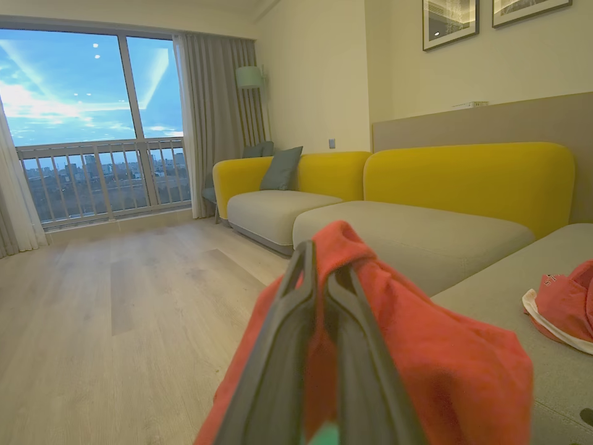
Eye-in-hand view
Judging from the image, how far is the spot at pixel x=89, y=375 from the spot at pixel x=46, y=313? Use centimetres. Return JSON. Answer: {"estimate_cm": 79.0}
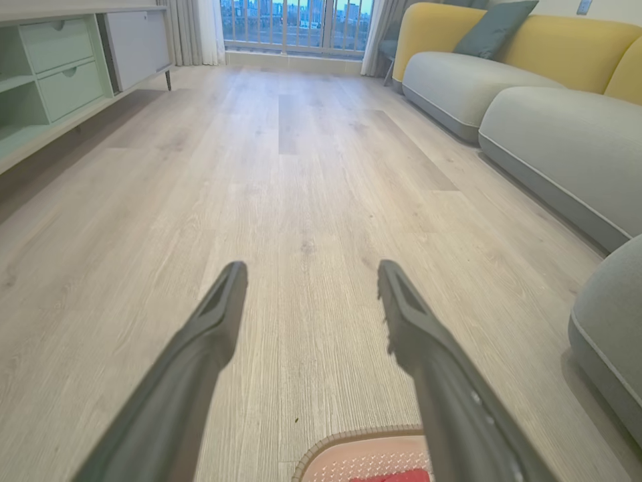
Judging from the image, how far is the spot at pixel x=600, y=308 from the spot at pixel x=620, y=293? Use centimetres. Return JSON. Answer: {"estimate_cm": 4.9}
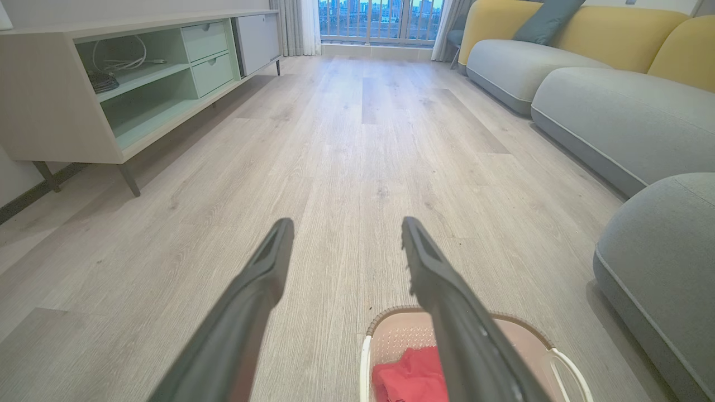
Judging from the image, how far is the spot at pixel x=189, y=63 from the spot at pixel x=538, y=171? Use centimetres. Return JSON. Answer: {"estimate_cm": 159.0}
